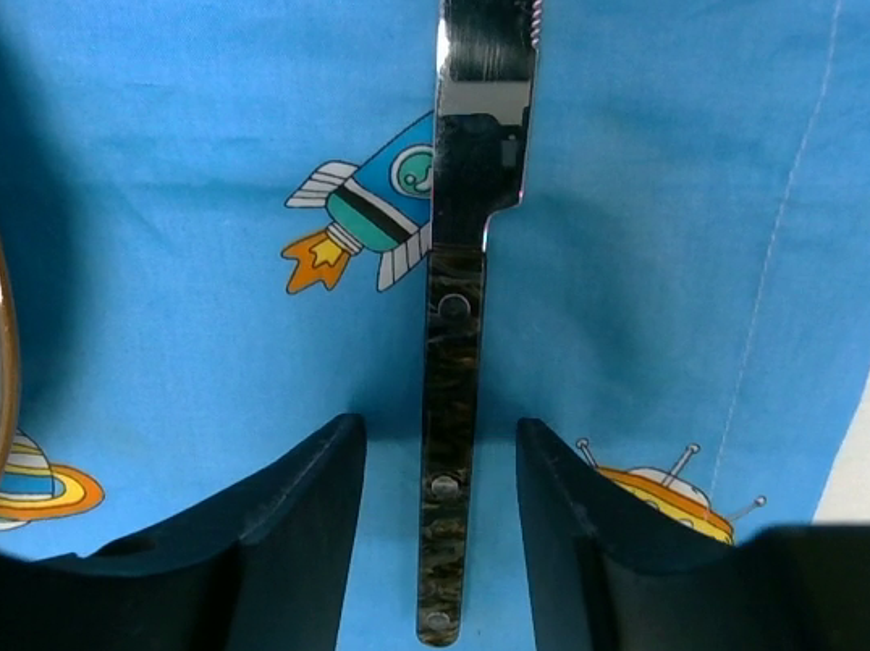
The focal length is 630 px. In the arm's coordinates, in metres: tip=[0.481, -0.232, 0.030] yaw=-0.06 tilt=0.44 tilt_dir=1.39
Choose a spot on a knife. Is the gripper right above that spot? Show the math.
Knife: pixel (490, 23)
Going straight down, the gripper lands at: (441, 427)
Offset right in the picture ≈ 0.009 m
Offset up in the picture ≈ 0.085 m
Picture right, in the arm's axes = (cos(yaw), sin(yaw)) = (cos(-0.06), sin(-0.06)) = (0.998, -0.060)
Picture up, in the arm's axes = (-sin(yaw), cos(yaw)) = (0.060, 0.998)
Move = offset right * picture right + offset up * picture up = 0.009 * (0.998, -0.060) + 0.085 * (0.060, 0.998) = (0.014, 0.084) m
Target = tip + move = (0.481, -0.232) + (0.014, 0.084) = (0.495, -0.148) m
Length of the move = sqrt(0.014^2 + 0.084^2) = 0.085 m
Lined up (within 0.02 m)? 0.085 >= 0.02, so no
